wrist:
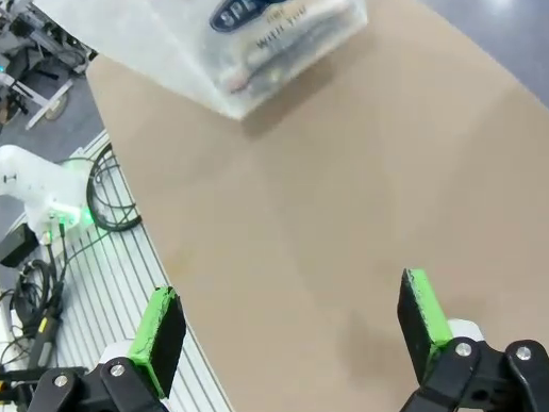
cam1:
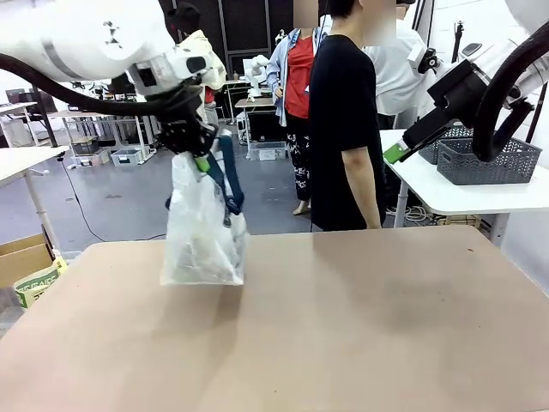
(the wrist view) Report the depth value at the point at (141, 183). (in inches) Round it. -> It's 25 in away.
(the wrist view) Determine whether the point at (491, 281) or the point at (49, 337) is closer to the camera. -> The point at (491, 281), I think.
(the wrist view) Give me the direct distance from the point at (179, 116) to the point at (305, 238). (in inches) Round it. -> My estimate is 13 in.
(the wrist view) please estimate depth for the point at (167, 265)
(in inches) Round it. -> Depth: 22 in.
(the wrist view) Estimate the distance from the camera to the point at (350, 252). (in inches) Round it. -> 19 in, roughly.
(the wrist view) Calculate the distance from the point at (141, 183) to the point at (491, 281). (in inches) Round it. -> About 22 in.
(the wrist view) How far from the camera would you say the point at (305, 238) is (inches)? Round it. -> Maybe 20 in.
